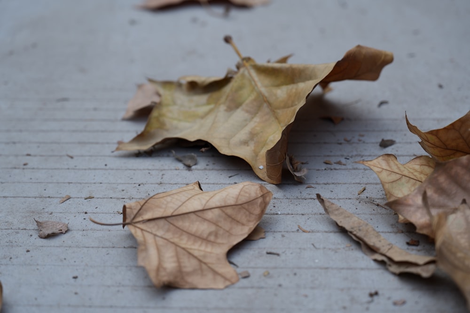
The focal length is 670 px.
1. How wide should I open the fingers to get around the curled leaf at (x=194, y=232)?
about 7.0 centimeters
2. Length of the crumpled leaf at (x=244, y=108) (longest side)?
about 17.0 centimeters
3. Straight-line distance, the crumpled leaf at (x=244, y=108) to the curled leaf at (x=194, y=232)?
about 10.3 centimeters
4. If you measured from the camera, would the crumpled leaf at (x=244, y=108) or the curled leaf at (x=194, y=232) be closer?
the curled leaf
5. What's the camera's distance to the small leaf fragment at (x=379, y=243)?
about 32.1 centimeters
